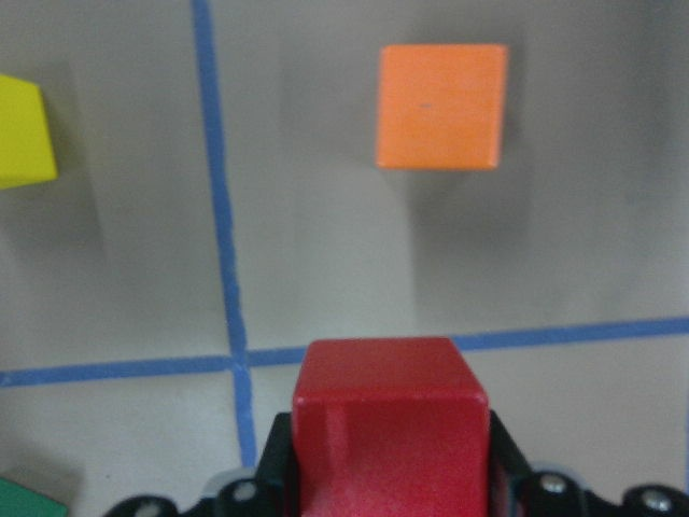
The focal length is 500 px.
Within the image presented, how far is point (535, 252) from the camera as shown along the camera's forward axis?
0.257m

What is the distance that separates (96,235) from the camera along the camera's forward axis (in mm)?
269

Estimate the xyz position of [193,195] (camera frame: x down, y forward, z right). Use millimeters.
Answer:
(-33, 262, -80)

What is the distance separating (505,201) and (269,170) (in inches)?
4.78

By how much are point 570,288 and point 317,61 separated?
0.172 meters

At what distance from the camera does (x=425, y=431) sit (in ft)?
0.429

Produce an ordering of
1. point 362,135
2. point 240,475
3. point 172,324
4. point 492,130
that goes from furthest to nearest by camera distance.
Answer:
1. point 172,324
2. point 362,135
3. point 492,130
4. point 240,475

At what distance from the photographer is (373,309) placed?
0.267 metres

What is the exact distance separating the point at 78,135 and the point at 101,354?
0.393ft

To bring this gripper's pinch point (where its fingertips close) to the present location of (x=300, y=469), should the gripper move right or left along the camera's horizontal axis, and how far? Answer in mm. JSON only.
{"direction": "left", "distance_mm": 24}

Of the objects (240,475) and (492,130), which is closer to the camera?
(240,475)

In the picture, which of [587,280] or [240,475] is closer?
[240,475]

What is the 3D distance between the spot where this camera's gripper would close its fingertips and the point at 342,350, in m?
0.031

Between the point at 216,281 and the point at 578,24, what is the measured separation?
22.2cm

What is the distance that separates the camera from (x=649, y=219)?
251 millimetres

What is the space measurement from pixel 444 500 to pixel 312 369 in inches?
1.98

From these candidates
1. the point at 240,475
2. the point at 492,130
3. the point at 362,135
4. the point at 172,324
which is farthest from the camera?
the point at 172,324

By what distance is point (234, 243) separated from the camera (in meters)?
0.265

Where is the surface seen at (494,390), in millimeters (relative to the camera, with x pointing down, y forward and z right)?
(71, 270, 80)

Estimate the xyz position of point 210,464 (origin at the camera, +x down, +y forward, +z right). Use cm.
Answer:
(11.8, 28.7, -7.8)

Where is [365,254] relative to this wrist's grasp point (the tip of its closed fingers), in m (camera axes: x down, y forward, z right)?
(-0.060, 0.102, -0.002)

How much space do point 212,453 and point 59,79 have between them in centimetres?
21.8

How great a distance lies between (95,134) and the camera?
0.853ft

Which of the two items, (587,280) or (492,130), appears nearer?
(492,130)

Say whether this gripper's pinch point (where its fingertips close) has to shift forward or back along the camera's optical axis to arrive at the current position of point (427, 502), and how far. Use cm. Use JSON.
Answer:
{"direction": "back", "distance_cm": 2.8}

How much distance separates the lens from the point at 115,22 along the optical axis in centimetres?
25.0

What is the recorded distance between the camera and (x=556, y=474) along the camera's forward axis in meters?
0.113
